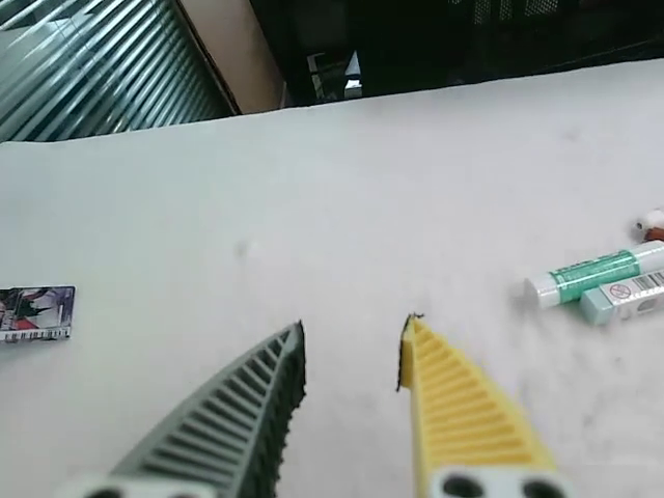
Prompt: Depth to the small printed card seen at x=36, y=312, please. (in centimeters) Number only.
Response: 34

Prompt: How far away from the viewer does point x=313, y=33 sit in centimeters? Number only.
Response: 157

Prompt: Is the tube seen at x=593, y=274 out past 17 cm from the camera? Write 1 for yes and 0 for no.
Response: 1

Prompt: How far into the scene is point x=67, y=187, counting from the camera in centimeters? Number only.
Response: 46

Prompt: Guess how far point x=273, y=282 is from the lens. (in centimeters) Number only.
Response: 33

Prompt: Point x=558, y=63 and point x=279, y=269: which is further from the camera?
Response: point x=558, y=63

